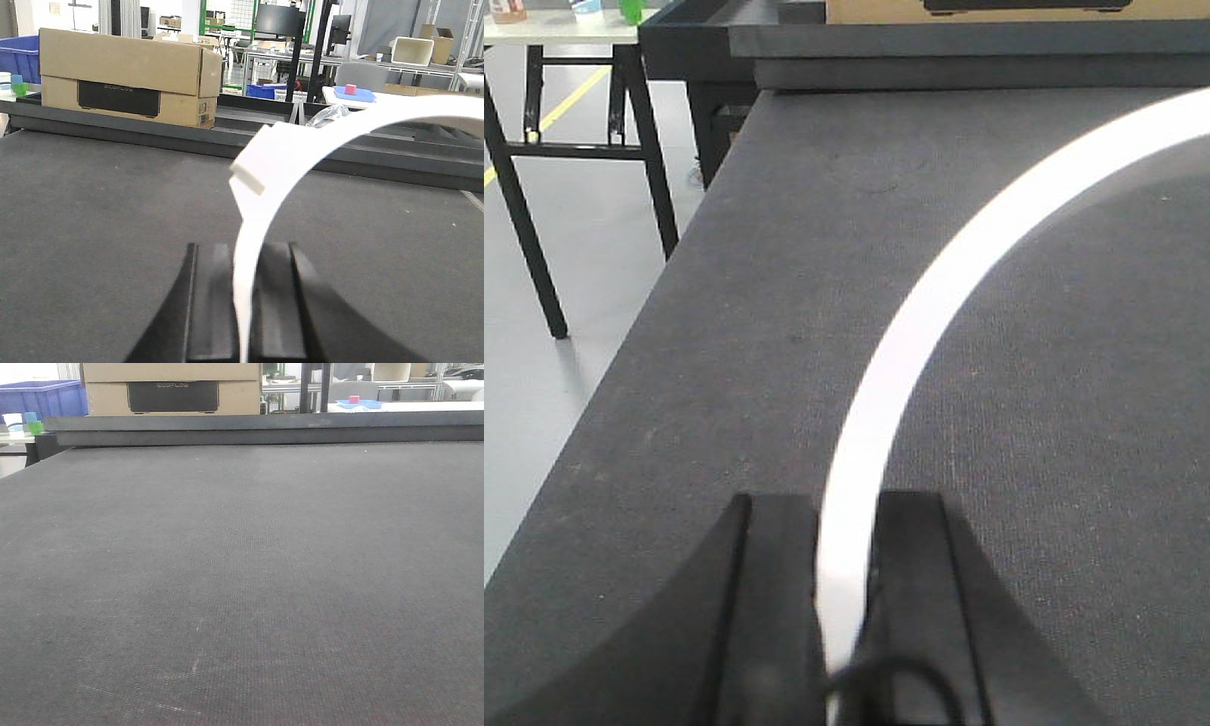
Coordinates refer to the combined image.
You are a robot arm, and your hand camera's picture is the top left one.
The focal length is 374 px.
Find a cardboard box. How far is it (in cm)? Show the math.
Position in the image: (124, 76)
Opposite edges: (122, 115), (132, 37)
Size in the image = sqrt((132 - 122)**2 + (115 - 37)**2) = 79 px
True size ~ 21.2 cm
Distance = focal length * true size / size in the image = 374 * 21.2 / 79 = 100.4 cm
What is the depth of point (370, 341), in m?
0.070
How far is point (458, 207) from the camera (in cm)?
88.1
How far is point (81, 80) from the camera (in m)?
1.039
